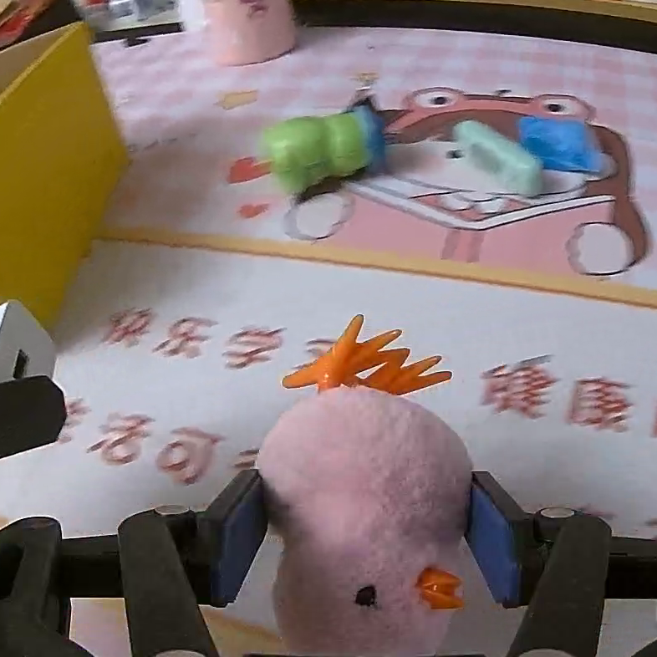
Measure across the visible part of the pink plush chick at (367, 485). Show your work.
Real span ≈ 4.3 cm
Opposite edges: (264, 483), (471, 489)
Span in the image = √((471 - 264)² + (489 - 483)²) = 207 px
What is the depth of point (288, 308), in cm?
30.8
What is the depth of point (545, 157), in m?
0.364
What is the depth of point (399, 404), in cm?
13.3
